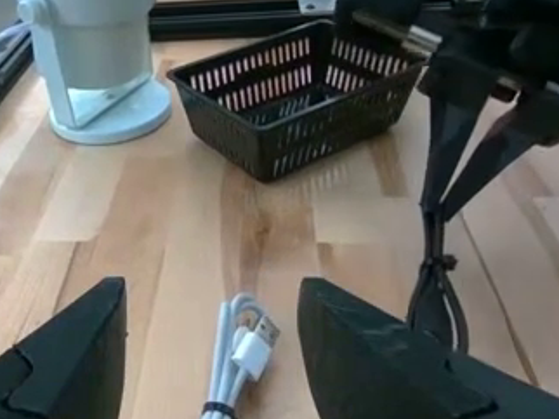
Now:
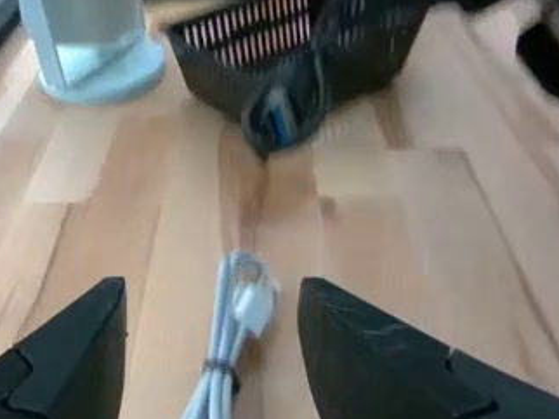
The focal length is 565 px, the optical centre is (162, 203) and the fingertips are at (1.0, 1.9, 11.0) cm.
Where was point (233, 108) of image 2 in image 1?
[236, 152]
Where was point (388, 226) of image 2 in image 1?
[382, 273]
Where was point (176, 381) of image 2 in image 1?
out of view
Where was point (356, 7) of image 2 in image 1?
[355, 58]
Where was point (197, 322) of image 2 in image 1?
[198, 365]
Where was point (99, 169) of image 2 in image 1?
[107, 209]
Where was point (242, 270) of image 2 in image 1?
[242, 314]
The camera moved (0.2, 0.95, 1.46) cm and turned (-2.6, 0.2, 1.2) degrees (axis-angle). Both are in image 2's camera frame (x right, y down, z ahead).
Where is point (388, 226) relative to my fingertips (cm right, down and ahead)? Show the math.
In image 1: (382, 273)
Lens distortion: small
Corrected for the turn = (382, 273) rotated by (2.6, -0.2, -1.2) degrees = (380, 242)
Parallax in y = 242 - 226 = 16 px
Pixels from centre = 242 - 203 = 39 px
Depth = (focal length * move down - pixels from centre * move ahead) / parallax = (565 * 0.95 - 39 * 1.46) / 16 = (536.75 - 56.94) / 16 = 479.81 / 16 = 30.0 cm
Right of the camera = (x - centre x) * depth / focal length = (388 - 162) * 30.0 / 565 = 12.0 cm
Down from the camera = (y - centre y) * depth / focal length = (226 - 203) * 30.0 / 565 = 1.2 cm
Offset = (right, down, depth) - fingertips = (12.0, 1.2, 30.0) - (1.0, 1.9, 11.0) = (11.0, -0.7, 19.0) cm
Between the fingers? no
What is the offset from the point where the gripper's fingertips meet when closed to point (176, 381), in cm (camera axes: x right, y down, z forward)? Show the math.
In image 1: out of view, so can't triangulate
Depth: about 24.4 cm
Right of the camera = (x - centre x) * depth / focal length = (176 - 162) * 24.4 / 565 = 0.6 cm
Down from the camera = (y - centre y) * depth / focal length = (381 - 203) * 24.4 / 565 = 7.7 cm
Offset = (right, down, depth) - fingertips = (0.6, 7.7, 24.4) - (1.0, 1.9, 11.0) = (-0.4, 5.8, 13.4) cm
Between the fingers? no
